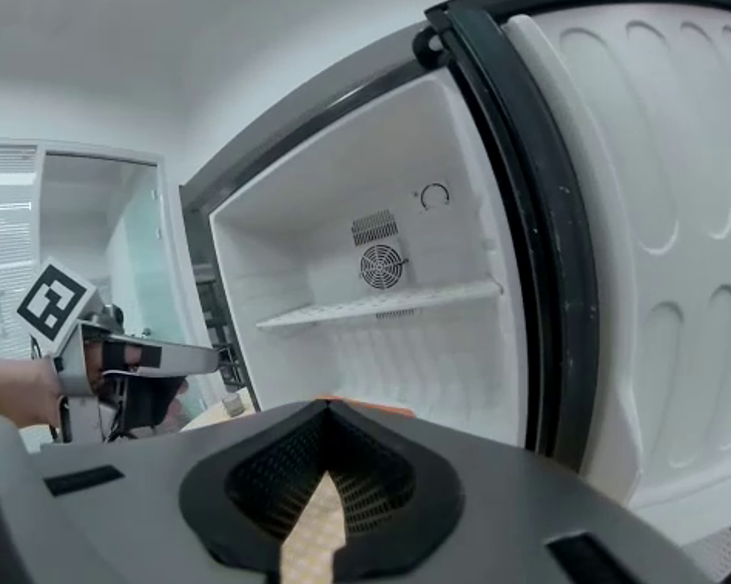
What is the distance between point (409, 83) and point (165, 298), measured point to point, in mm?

1837 mm

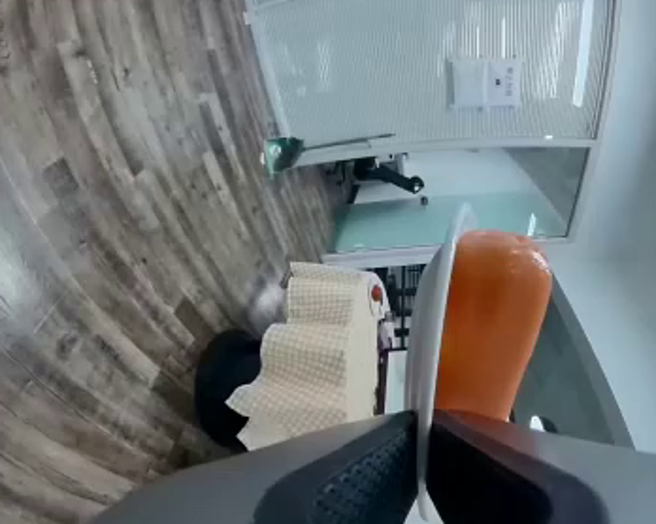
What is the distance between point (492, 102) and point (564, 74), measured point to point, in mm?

497 mm

